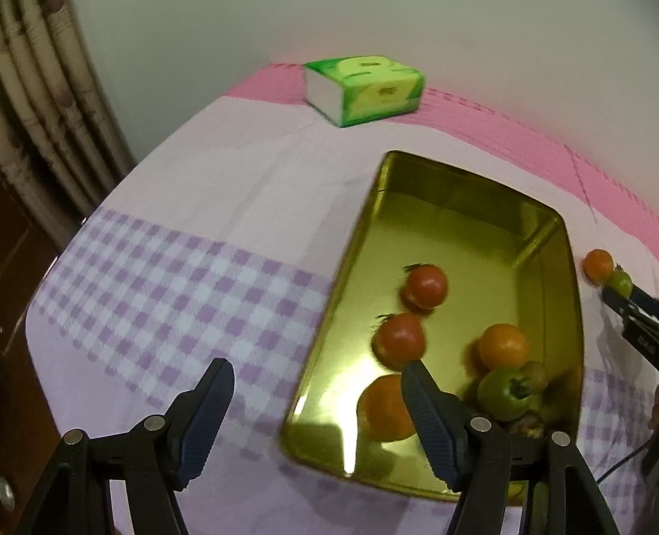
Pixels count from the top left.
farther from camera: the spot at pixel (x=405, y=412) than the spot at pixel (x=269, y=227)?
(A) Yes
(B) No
B
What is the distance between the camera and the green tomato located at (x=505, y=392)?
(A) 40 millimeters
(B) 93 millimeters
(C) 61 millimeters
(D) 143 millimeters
D
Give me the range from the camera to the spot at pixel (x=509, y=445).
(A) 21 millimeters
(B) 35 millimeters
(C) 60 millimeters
C
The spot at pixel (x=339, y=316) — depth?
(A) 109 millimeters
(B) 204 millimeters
B
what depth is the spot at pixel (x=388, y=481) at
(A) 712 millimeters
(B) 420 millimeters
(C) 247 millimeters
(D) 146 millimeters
D
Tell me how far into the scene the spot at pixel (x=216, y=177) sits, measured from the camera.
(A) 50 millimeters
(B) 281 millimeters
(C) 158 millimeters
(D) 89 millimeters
B
